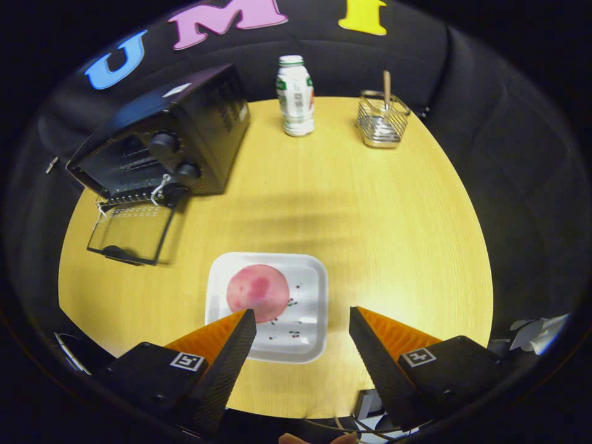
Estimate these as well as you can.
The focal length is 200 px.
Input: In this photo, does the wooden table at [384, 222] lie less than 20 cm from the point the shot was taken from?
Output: no
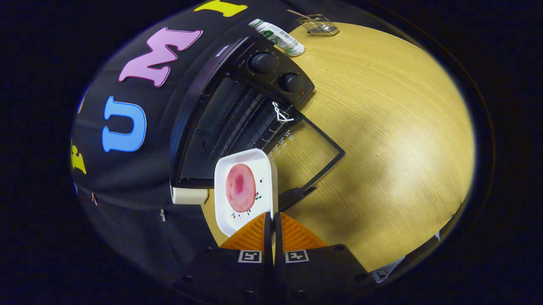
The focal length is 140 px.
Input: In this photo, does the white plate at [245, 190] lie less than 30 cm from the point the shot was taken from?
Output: yes
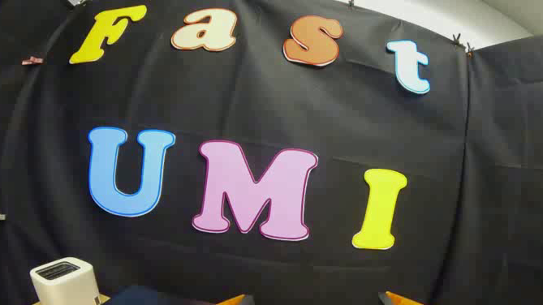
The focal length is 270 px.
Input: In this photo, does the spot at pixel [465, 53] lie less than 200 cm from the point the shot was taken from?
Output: yes
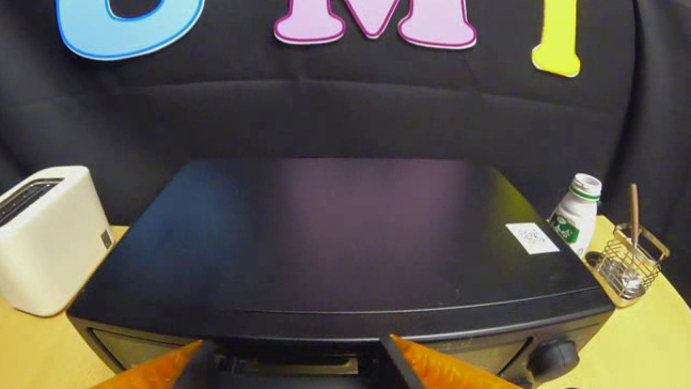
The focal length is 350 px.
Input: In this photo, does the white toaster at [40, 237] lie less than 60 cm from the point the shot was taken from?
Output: yes
